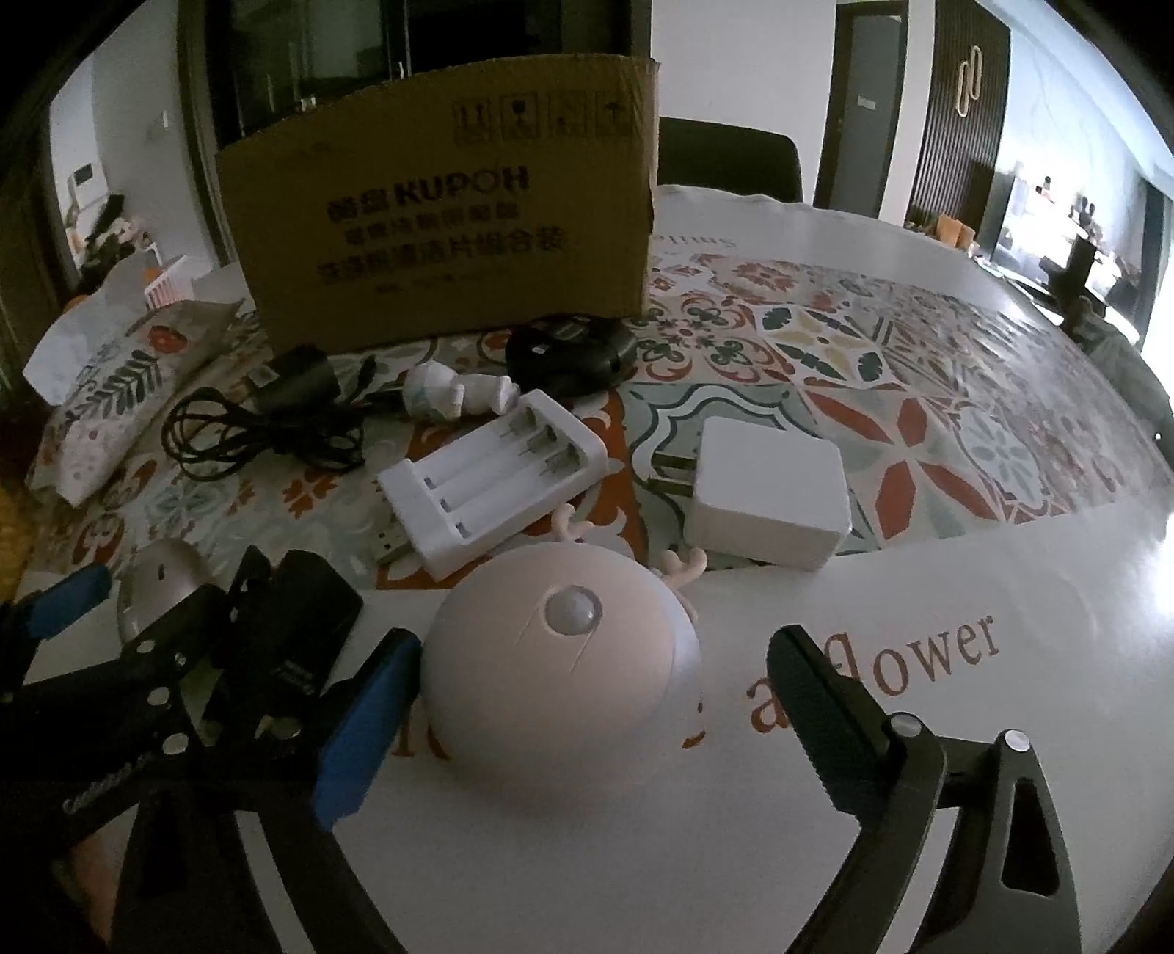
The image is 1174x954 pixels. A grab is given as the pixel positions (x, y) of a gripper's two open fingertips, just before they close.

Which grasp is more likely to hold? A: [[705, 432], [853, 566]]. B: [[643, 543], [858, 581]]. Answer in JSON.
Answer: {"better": "A", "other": "blocked"}

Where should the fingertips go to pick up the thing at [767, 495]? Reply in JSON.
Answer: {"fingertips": [[657, 452], [856, 583]]}

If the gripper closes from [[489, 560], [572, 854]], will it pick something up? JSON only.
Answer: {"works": true}

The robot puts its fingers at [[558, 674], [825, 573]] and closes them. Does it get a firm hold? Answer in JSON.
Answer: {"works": false, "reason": "finger_hits_object"}

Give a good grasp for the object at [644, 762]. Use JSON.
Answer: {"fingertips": [[403, 719], [718, 644]]}

